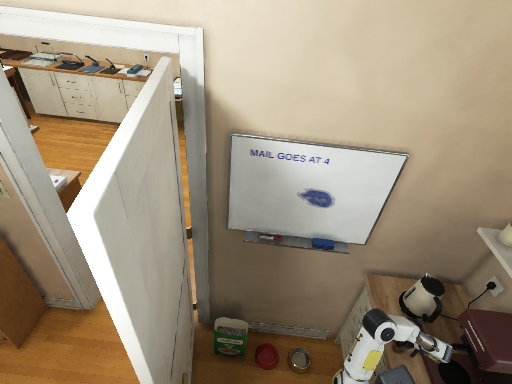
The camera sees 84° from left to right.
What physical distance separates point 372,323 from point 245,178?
0.82m

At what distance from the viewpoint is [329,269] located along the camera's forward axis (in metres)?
1.83

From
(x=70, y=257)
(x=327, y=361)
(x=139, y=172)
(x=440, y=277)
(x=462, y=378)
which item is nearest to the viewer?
(x=139, y=172)

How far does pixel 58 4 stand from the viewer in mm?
1032

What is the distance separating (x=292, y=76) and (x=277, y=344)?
6.689 feet

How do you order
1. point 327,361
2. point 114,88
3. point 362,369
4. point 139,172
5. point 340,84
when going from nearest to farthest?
point 139,172
point 362,369
point 340,84
point 327,361
point 114,88

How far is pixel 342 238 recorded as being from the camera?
1633 mm

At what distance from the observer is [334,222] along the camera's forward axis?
1562 mm

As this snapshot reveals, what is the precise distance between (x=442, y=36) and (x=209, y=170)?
1.07 meters

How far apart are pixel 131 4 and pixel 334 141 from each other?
94.3cm

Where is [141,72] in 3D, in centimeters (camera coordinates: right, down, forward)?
(-177.0, -184.7, 442.9)

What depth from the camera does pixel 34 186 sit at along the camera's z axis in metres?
1.59

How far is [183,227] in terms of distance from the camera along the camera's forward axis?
59.33 inches

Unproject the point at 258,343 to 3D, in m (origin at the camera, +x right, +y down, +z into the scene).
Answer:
(0.020, 1.207, 2.283)

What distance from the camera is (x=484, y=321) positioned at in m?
1.12

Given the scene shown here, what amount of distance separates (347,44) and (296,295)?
5.310 feet

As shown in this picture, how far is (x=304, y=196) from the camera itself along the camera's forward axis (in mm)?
1466

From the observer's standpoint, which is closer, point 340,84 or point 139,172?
point 139,172

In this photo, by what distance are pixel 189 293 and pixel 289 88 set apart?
4.648 ft

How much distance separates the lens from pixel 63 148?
419.8 cm

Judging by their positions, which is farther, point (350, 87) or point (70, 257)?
point (70, 257)

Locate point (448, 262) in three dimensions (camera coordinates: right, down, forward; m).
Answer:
(1.148, 0.420, 1.708)

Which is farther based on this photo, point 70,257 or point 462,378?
point 70,257
